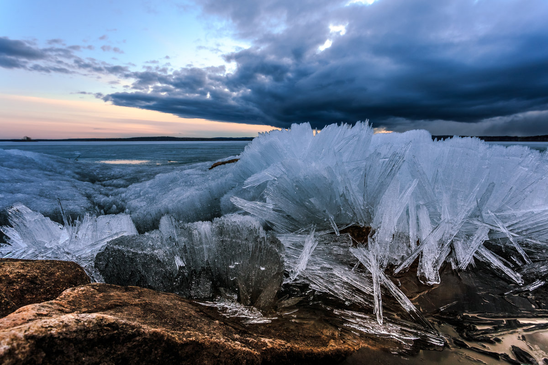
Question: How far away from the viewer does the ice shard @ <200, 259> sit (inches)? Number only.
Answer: 29.9

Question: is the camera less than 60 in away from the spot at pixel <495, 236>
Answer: Yes

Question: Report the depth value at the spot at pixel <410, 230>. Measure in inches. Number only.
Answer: 32.2

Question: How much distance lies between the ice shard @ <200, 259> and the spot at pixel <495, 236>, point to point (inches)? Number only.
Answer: 32.6

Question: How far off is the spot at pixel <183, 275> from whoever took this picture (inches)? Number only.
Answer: 29.4

